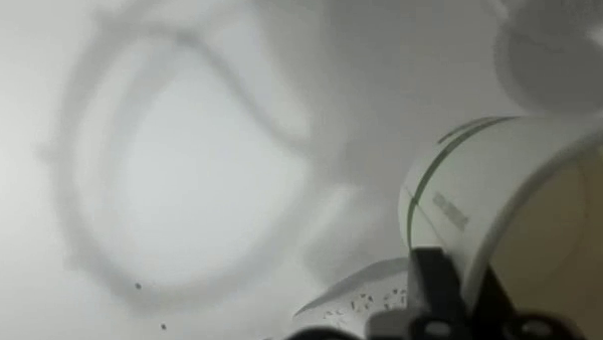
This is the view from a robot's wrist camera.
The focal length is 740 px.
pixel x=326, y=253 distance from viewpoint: 35.8 cm
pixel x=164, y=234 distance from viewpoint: 34.7 cm
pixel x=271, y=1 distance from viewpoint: 31.5 cm
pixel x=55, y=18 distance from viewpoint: 30.8 cm
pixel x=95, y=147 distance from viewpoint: 33.0 cm
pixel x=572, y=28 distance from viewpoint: 33.1 cm
